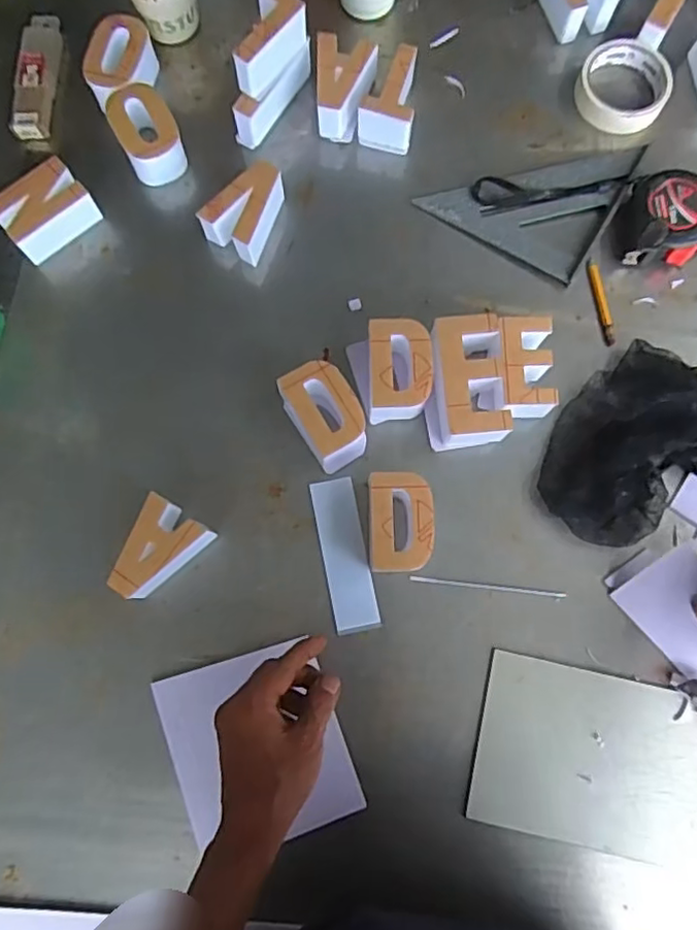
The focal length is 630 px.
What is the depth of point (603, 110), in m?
0.633
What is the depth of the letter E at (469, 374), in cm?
57.1
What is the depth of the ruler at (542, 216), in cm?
63.2
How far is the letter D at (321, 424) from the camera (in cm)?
56.4
